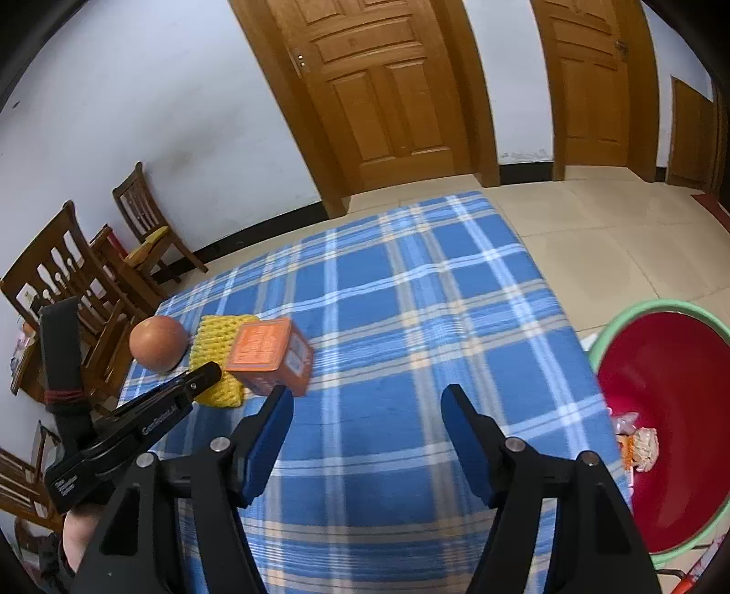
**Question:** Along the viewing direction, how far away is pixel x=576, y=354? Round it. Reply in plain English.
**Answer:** The depth is 15cm.

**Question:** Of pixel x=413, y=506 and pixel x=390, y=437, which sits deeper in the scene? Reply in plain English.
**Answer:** Pixel x=390, y=437.

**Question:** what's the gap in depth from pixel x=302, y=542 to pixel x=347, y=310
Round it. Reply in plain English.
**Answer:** Pixel x=347, y=310 is 11cm farther back.

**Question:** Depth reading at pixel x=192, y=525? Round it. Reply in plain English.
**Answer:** Its depth is about 15cm.

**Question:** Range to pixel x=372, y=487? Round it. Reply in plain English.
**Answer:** I'd estimate 15cm.

